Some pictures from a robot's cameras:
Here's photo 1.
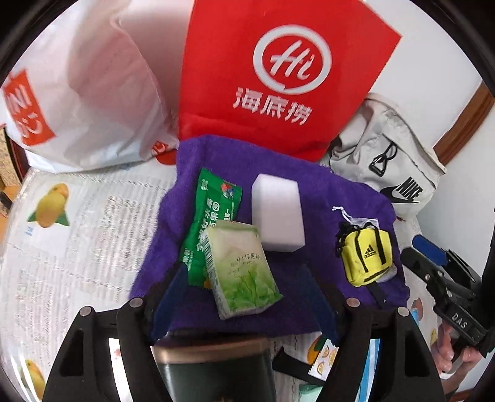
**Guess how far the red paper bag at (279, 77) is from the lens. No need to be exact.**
About 17 cm.

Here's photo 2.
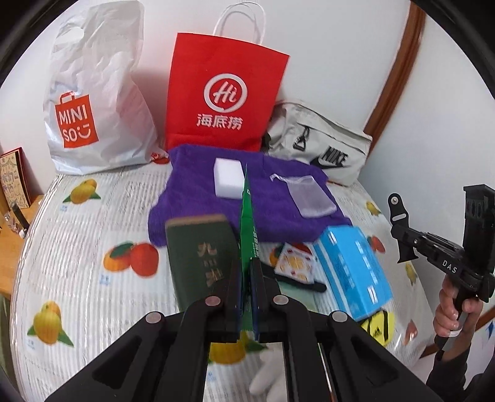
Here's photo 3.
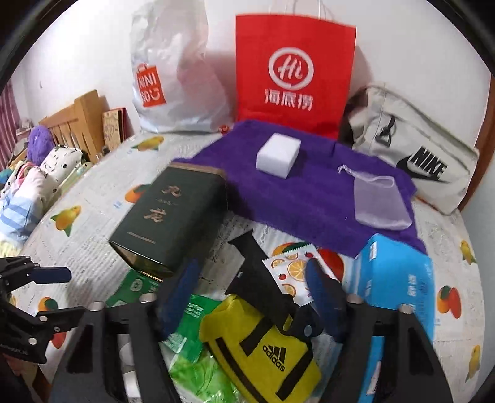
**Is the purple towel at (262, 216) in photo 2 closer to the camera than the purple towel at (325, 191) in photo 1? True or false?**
False.

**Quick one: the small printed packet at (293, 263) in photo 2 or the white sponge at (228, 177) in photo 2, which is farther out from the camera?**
The white sponge.

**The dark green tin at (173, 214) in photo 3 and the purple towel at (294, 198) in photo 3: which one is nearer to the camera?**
The dark green tin.

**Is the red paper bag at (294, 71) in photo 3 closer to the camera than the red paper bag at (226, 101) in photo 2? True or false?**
True.

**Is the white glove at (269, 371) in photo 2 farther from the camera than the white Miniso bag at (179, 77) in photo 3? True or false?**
False.

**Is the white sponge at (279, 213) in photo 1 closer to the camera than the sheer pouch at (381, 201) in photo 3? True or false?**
True.

